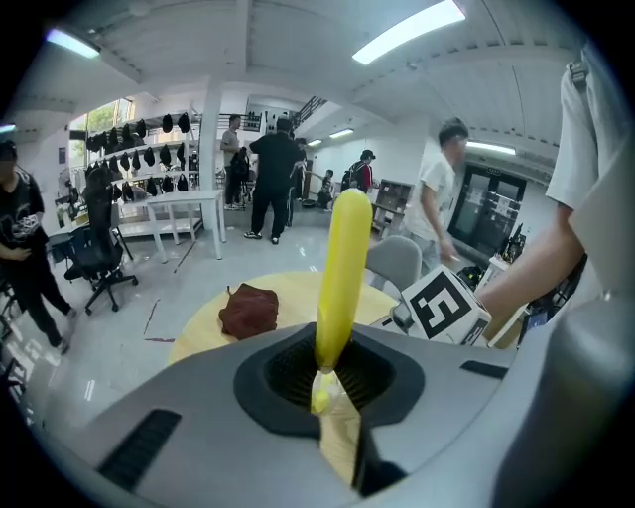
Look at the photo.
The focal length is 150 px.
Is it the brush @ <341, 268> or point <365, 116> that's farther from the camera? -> Farther: point <365, 116>
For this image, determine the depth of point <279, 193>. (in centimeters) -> It's 206.6 cm away.
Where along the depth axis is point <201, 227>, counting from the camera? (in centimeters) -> Estimated at 231.8 cm.
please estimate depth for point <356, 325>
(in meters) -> Roughly 0.090 m from the viewpoint.
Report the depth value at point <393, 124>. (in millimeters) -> 2668 mm, roughly.
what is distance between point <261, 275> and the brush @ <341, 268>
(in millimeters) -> Straight line: 1681 mm.
